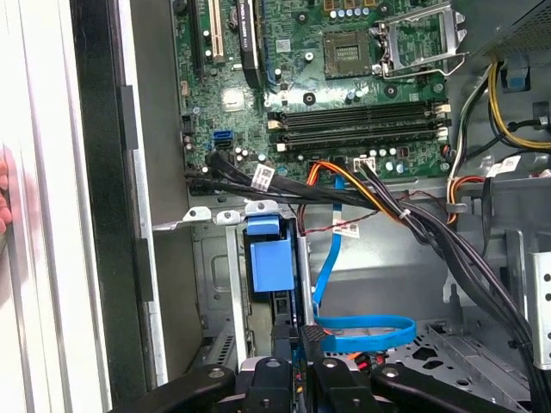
The surface at (x=447, y=256) has a depth from the camera of 232 millimeters.
The distance of the surface at (x=378, y=76) from the surface at (x=370, y=251) is about 165 millimeters.
The distance from the camera to the surface at (x=378, y=76) is 311 millimeters.
In camera coordinates, the surface at (x=370, y=251) has a depth of 335 millimeters.
Between the surface at (x=432, y=68) and the surface at (x=15, y=249), the one that lies farther from the camera is the surface at (x=15, y=249).
The surface at (x=81, y=182) sits 344 millimeters from the camera.
Straight-line distance, the surface at (x=303, y=168) to the surface at (x=432, y=68): 144 millimeters.
The distance from the surface at (x=447, y=256) to the surface at (x=15, y=249) is 402 millimeters.
